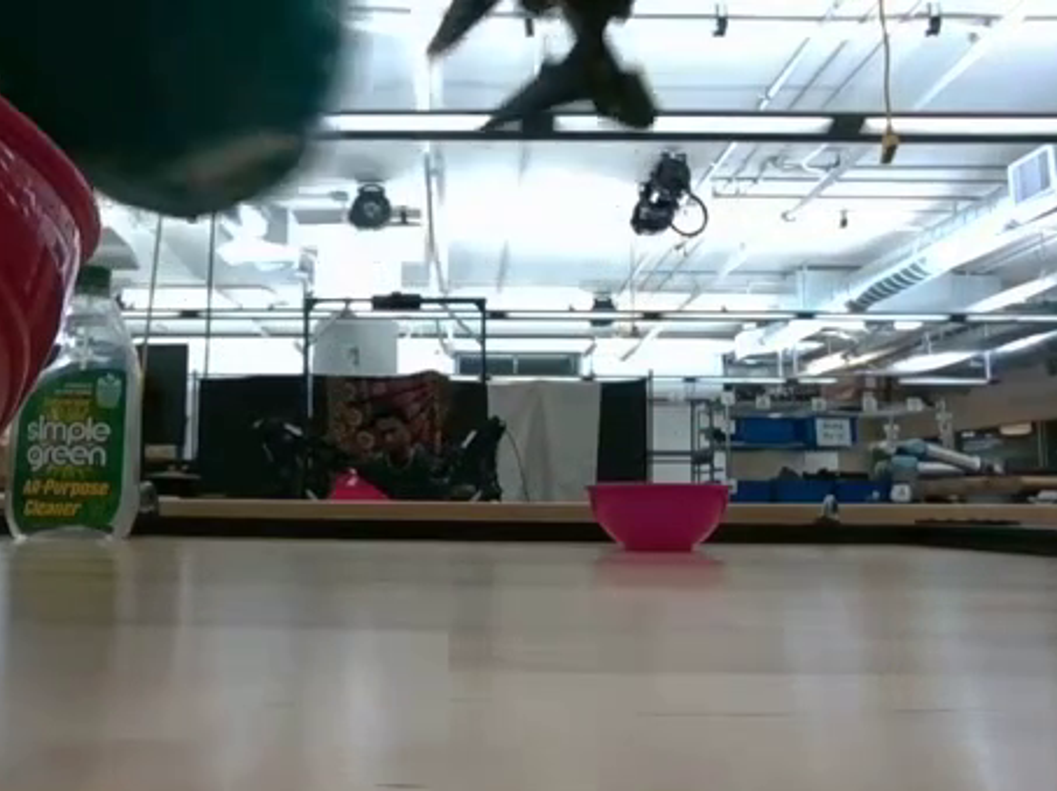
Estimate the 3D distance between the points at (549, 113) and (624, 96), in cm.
4.6
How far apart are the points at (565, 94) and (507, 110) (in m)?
0.036
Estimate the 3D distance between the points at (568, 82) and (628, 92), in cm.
3.7
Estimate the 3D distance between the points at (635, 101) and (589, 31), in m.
0.048
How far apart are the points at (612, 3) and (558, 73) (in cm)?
5.0
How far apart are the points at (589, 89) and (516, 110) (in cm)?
4.3
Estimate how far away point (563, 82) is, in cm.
44.6
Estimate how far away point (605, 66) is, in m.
0.463
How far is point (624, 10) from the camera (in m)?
0.425
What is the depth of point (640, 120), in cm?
46.2
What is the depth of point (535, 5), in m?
0.491
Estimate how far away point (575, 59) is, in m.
0.460
